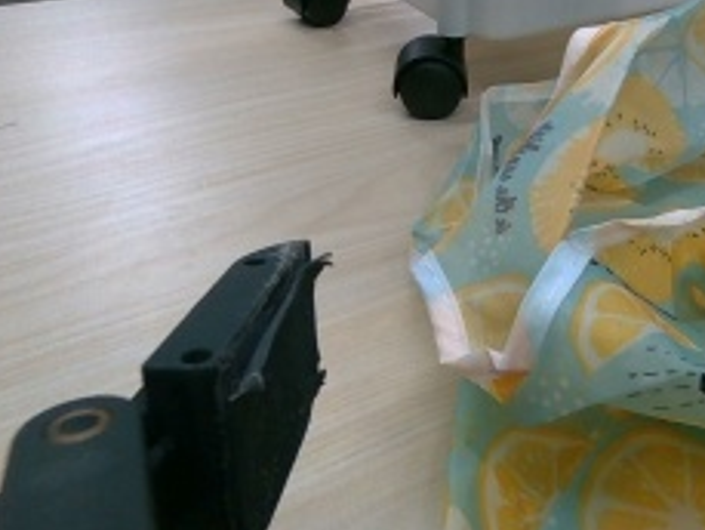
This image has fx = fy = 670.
Input: depth of the pale handle strap at (534, 315)
In mm, please. Reply in plain English.
Output: Around 148 mm.
Input: I need to know which of point (561, 177) and point (334, 171) is farther from the camera. Reply in plain English.
Output: I think point (334, 171).
Input: What depth does the camera see point (133, 411) at (mm)? Reply in plain English.
Output: Point (133, 411) sits about 73 mm away.
